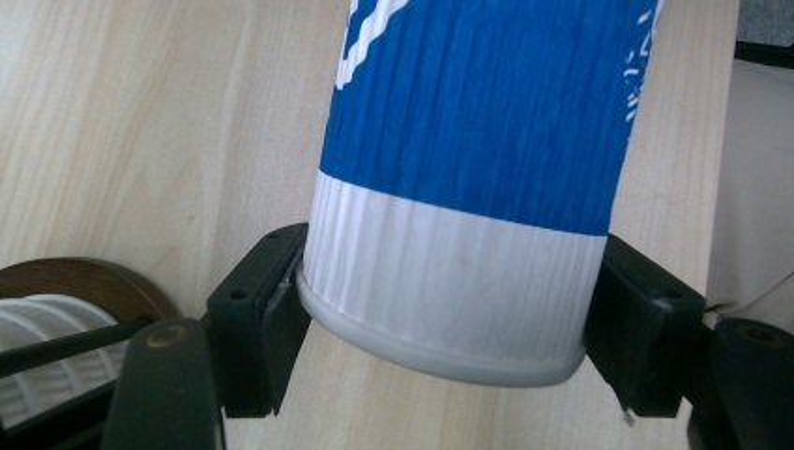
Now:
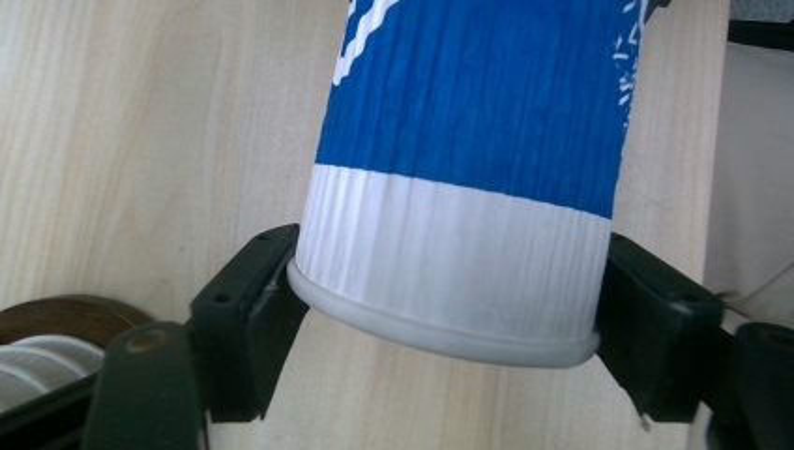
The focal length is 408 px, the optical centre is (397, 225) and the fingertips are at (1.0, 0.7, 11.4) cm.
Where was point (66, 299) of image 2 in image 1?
[71, 260]
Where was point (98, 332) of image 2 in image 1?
[101, 294]
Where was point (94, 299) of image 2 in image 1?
[100, 261]
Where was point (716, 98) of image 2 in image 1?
[724, 98]
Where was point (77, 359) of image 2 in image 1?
[80, 317]
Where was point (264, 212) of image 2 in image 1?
[277, 185]
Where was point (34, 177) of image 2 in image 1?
[47, 138]
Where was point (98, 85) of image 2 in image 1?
[119, 52]
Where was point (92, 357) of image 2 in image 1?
[95, 317]
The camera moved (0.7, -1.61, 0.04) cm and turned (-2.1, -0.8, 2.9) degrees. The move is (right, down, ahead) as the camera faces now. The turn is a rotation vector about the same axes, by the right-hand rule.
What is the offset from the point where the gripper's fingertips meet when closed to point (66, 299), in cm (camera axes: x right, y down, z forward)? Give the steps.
Match in image 1: (71, 260)
Lens distortion: small
Without the rotation = (71, 260) rotated by (2.1, 0.8, -2.9) degrees = (83, 261)
Parallax in y = 261 - 299 = -38 px
Pixels from centre = 261 - 225 = 36 px
Depth = (focal length · move down - pixels from centre · move ahead) / parallax = (408 · (-1.61) - 36 · 0.04) / (-38) = (-656.88 - 1.44) / (-38) = -658.32 / (-38) = 17.3 cm
Right of the camera ≈ -14.2 cm
Down from the camera ≈ 3.2 cm
Offset = (right, down, depth) - fingertips = (-14.2, 3.2, 17.3) - (1.0, 0.7, 11.4) = (-15.2, 2.5, 5.9) cm
Between the fingers? no
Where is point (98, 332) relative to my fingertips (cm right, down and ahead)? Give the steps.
Match in image 1: (101, 294)
Lens distortion: small
Without the rotation = (101, 294) rotated by (2.1, 0.8, -2.9) degrees = (115, 293)
Parallax in y = 293 - 332 = -39 px
Pixels from centre = 293 - 225 = 68 px
Depth = (focal length · move down - pixels from centre · move ahead) / parallax = (408 · (-1.61) - 68 · 0.04) / (-39) = (-656.88 - 2.72) / (-39) = -659.6 / (-39) = 16.9 cm
Right of the camera ≈ -12.6 cm
Down from the camera ≈ 4.5 cm
Offset = (right, down, depth) - fingertips = (-12.6, 4.5, 16.9) - (1.0, 0.7, 11.4) = (-13.6, 3.8, 5.5) cm
Between the fingers? no
